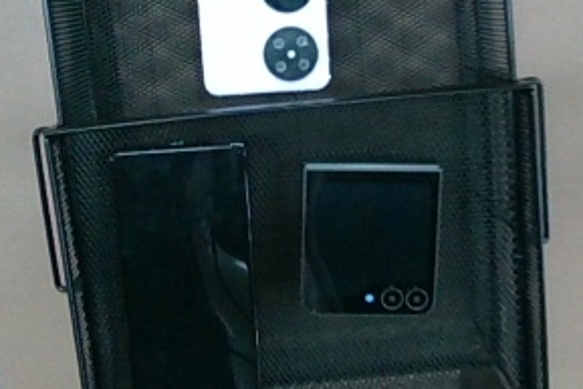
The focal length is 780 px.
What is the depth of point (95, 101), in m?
0.49
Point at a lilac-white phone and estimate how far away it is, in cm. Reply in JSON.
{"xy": [265, 23], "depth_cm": 45.4}
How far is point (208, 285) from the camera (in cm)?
41.6
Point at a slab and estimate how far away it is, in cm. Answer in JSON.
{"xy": [184, 285], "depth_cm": 41.6}
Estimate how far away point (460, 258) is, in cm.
55.5
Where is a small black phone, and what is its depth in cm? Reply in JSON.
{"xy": [374, 240], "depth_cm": 41.4}
